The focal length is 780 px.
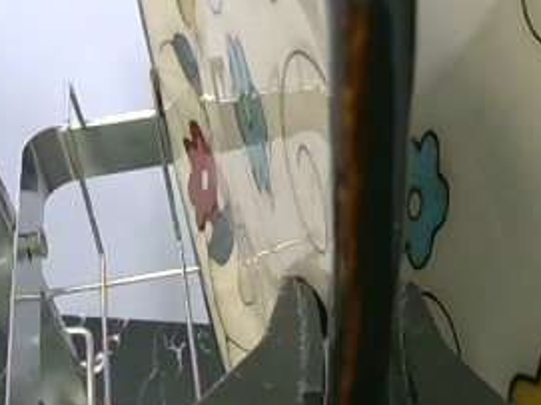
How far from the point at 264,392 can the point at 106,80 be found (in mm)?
447

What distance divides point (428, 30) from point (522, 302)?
0.254 ft

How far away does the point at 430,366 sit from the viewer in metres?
0.097

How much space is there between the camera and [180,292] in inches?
26.59

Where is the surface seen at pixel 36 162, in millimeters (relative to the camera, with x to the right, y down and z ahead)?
(-87, -15, 305)

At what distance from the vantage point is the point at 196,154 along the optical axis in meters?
0.280

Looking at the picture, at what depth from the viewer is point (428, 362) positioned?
98mm

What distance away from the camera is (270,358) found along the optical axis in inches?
4.05

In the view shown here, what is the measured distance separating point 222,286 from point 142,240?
1.219 ft

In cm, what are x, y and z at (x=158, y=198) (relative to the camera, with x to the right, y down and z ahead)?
(-8.1, -0.3, 59.0)

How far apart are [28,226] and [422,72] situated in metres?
0.158

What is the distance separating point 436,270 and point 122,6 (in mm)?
337

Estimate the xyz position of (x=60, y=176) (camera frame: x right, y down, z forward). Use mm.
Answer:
(-79, -10, 310)

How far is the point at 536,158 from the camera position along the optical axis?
0.149m

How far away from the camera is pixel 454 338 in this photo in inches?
7.03

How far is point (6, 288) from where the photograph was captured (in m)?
0.285

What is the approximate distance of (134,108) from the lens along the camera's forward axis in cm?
52.8
